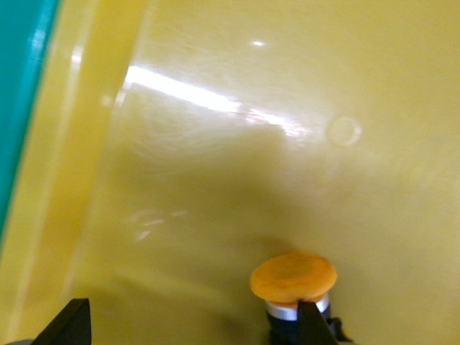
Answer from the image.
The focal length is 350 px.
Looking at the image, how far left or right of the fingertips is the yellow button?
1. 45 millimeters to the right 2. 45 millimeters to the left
1.
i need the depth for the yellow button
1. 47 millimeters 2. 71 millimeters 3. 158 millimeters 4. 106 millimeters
3.
